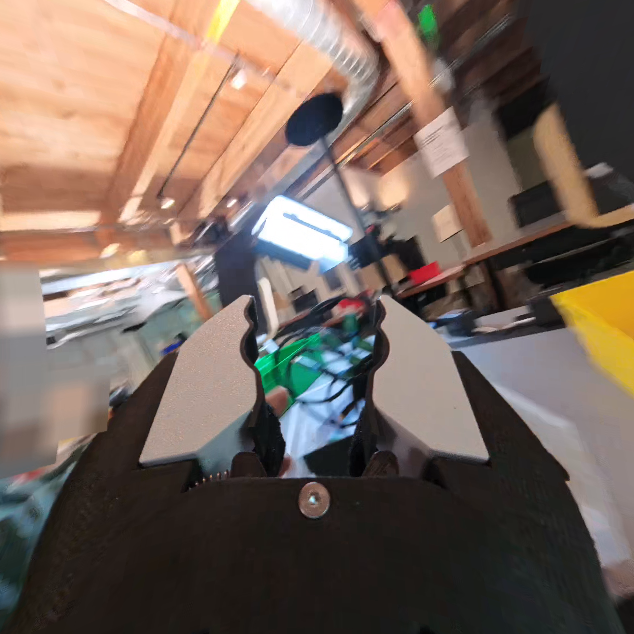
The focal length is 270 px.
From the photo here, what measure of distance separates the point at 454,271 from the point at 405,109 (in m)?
3.475

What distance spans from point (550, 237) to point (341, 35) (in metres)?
2.135

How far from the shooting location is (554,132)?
1.494ft

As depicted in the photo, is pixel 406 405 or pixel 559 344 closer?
pixel 406 405

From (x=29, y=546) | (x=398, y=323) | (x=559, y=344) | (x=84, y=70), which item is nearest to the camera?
(x=398, y=323)

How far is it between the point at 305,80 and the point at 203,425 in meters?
3.861

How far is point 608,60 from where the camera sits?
41.1cm

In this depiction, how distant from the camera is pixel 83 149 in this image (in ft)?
9.331

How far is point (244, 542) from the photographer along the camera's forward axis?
4.4cm

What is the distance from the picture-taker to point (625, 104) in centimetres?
40.2

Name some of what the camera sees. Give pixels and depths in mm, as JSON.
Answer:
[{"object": "green bin", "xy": [284, 363], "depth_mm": 624}]

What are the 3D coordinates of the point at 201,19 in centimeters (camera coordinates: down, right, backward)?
(-220.5, -85.7, -197.0)

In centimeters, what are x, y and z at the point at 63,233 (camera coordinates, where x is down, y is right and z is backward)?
(-126.9, -385.2, -404.8)

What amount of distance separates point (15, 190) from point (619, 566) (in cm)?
474.5

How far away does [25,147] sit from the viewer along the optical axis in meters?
2.559

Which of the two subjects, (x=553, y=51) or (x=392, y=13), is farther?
(x=392, y=13)

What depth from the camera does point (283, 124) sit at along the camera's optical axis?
3.300m

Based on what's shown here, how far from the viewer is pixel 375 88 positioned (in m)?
3.632
